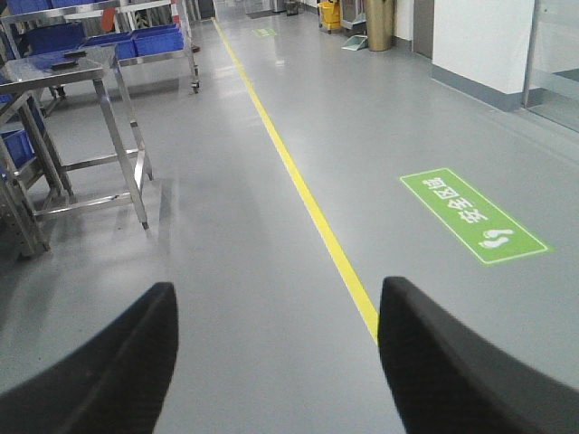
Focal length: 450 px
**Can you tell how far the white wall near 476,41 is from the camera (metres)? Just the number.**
3.10

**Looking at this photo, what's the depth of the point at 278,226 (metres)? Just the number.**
2.04

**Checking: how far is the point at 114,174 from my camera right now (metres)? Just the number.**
2.78

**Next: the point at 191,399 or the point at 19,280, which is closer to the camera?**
point at 191,399

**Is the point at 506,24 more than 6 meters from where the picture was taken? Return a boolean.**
False

